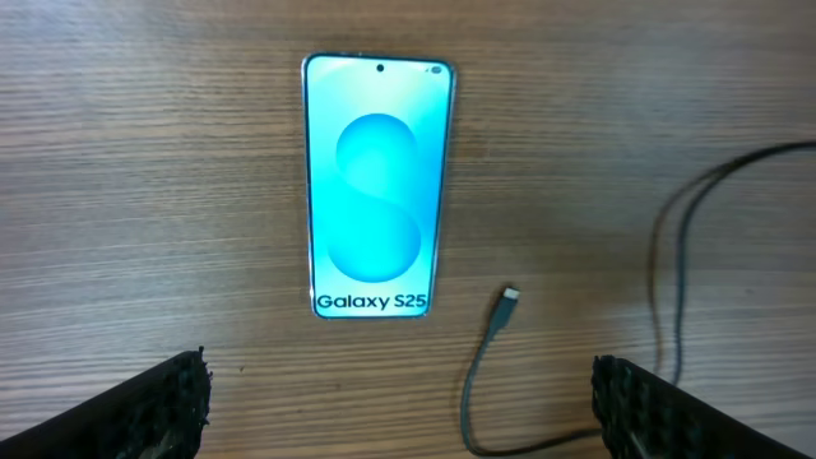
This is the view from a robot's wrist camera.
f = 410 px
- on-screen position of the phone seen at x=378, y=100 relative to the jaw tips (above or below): Above.
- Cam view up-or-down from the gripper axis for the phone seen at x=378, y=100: Up.
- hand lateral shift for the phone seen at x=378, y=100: Left: 0.6 in.
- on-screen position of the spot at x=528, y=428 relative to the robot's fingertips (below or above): Below.
